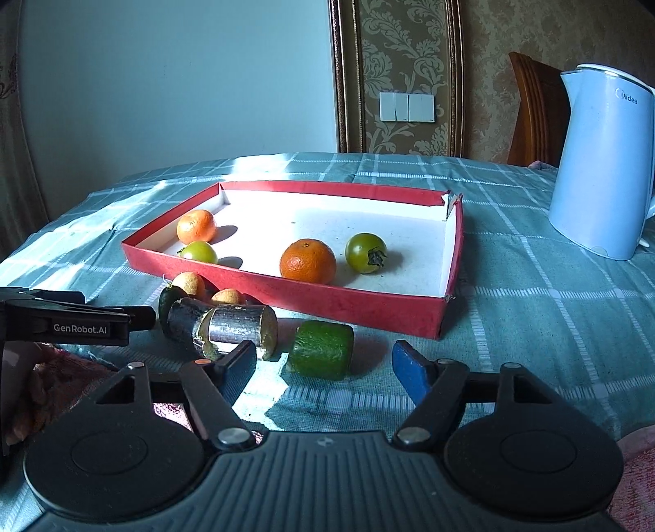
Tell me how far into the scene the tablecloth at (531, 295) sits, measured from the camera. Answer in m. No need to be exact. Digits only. 0.22
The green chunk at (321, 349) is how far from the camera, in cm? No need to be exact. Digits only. 15
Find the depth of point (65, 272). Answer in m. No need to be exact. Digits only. 0.31
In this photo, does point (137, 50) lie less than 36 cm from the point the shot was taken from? no
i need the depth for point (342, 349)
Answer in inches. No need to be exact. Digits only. 6
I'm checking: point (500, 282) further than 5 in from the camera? yes
